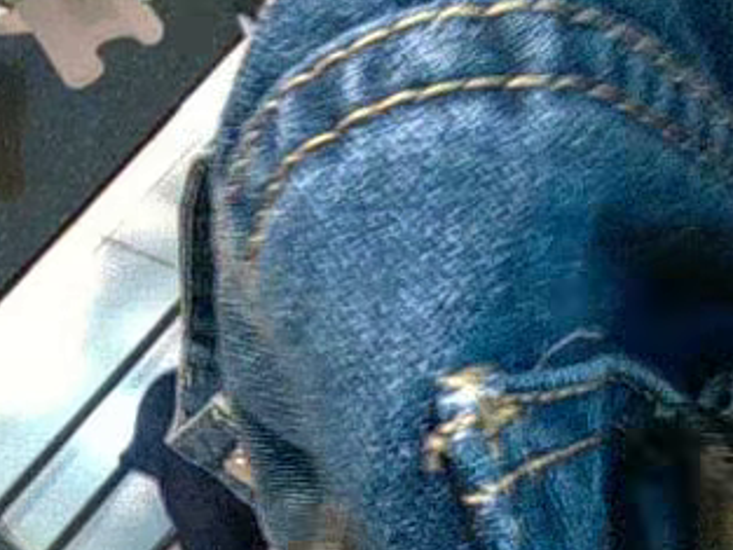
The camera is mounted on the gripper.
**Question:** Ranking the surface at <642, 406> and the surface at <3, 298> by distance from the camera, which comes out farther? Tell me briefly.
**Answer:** The surface at <3, 298>, by depth.

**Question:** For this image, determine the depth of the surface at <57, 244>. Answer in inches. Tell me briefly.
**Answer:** Roughly 50.4 inches from the viewpoint.

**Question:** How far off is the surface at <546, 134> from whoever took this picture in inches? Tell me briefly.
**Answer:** Depth: 3.2 inches.

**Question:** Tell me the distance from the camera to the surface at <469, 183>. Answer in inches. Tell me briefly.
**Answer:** It's roughly 3.2 inches from the lens.

